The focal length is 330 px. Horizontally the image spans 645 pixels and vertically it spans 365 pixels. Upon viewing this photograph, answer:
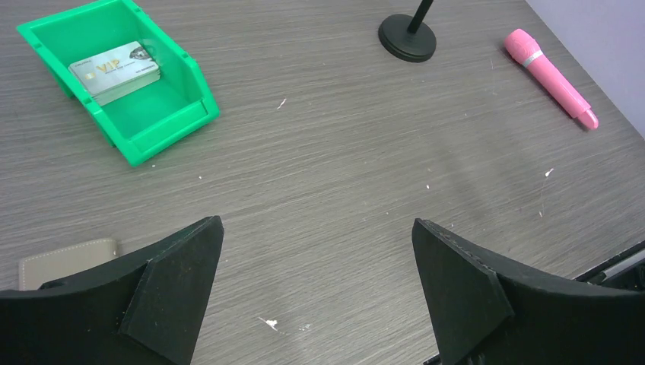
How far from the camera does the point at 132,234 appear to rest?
0.351m

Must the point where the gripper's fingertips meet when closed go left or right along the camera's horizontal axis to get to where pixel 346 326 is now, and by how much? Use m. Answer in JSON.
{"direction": "right", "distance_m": 0.030}

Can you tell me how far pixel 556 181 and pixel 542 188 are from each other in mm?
37

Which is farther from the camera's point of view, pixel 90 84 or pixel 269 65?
pixel 269 65

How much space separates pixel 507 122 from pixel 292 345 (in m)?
0.503

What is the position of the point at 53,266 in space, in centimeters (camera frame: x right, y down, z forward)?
(-25.2, 7.8, 30.4)

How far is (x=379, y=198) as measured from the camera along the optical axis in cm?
44.0

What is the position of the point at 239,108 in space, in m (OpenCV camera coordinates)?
(-0.115, -0.104, 0.453)

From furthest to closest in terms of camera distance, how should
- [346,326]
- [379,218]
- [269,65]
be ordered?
[269,65], [379,218], [346,326]

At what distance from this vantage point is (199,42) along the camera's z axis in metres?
0.489

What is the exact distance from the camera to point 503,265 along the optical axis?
89 mm

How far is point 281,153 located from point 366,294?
208 millimetres

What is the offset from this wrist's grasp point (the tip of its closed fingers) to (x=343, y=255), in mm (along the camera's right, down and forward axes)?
(28, 68, 245)

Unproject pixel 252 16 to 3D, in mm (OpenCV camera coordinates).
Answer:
(-116, -276, 538)

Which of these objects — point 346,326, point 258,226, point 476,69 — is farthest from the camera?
point 476,69

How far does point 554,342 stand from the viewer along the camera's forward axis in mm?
61

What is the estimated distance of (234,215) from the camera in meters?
0.386

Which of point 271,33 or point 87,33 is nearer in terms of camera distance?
point 87,33

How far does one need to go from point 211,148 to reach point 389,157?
24.5 cm

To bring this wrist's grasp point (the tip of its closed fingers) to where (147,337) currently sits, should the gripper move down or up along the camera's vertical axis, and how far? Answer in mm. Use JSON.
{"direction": "down", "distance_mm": 23}

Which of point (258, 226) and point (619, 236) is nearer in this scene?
point (258, 226)

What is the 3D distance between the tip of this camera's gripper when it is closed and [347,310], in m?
0.254

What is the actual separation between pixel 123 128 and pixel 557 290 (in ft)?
1.483

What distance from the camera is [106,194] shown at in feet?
1.191

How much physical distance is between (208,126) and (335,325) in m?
0.291

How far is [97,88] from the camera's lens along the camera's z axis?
1.285 feet

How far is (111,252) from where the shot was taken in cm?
32.5
